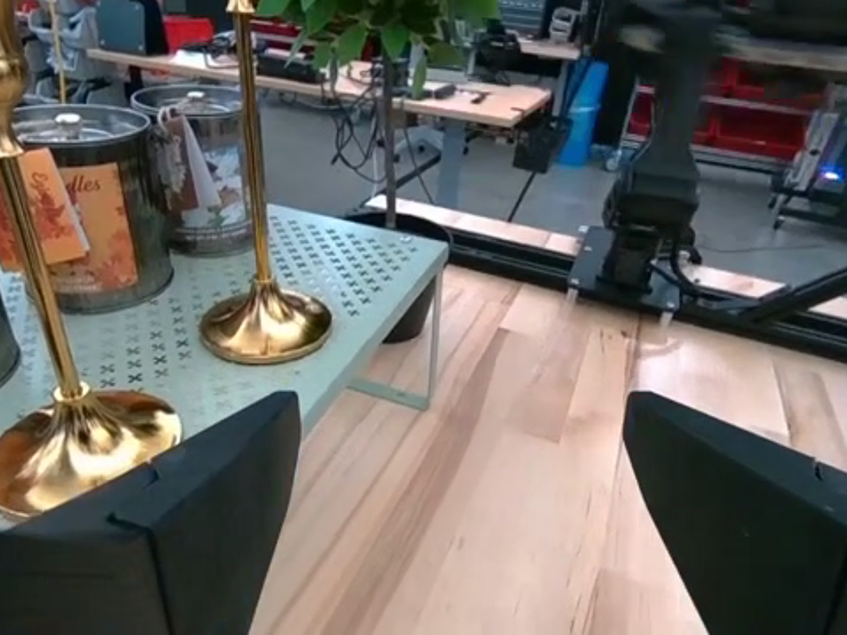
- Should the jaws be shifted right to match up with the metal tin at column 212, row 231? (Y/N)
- N
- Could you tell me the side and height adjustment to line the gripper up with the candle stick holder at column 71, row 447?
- 0.130 meters to the left / 0.053 meters down
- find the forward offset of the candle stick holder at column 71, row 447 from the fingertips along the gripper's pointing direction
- about 0.074 meters
